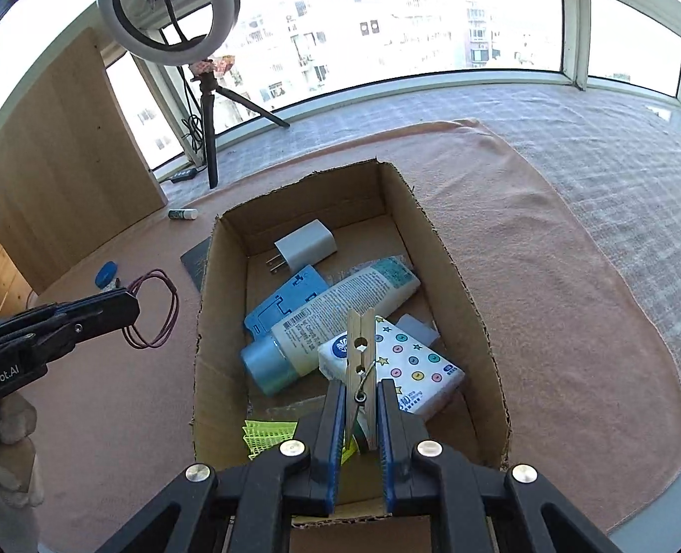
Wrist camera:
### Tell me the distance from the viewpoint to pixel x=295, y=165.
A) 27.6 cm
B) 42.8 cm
B

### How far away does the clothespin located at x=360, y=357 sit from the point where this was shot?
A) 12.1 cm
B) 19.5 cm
A

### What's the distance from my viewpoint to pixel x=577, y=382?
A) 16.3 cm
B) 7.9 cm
A

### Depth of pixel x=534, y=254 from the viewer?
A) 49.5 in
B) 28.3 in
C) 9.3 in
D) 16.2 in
C

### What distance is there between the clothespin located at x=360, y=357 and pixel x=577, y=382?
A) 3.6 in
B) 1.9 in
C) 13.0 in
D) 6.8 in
D

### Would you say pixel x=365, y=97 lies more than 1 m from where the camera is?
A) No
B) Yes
A

